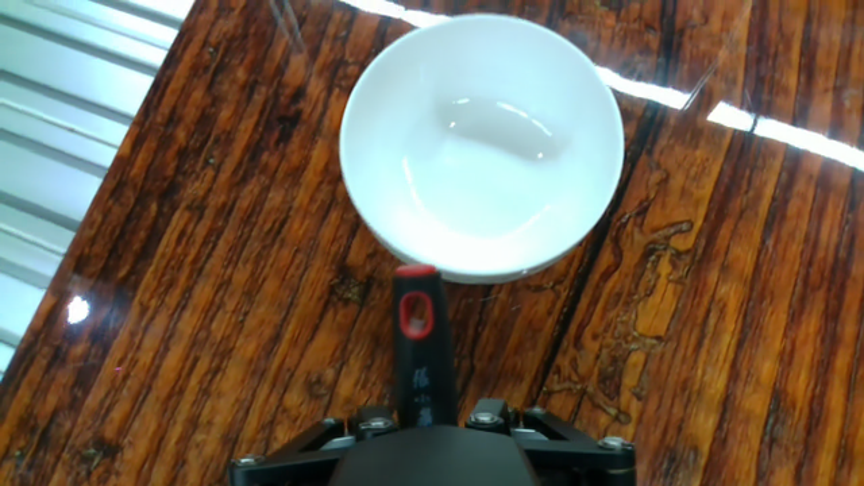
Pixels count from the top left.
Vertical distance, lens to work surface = 377 millimeters
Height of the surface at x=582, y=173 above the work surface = 43 millimeters
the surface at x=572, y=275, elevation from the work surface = 0 millimeters
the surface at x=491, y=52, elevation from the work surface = 56 millimeters
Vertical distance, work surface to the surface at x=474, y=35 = 65 millimeters
